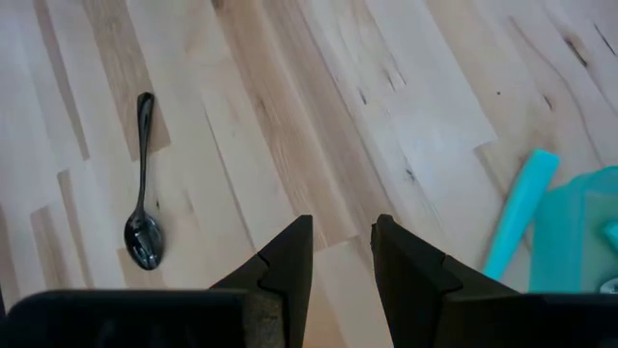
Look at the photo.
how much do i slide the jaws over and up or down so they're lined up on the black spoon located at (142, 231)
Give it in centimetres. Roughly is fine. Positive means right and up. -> -17, -9
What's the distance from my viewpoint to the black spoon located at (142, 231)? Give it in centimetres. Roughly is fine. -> 29
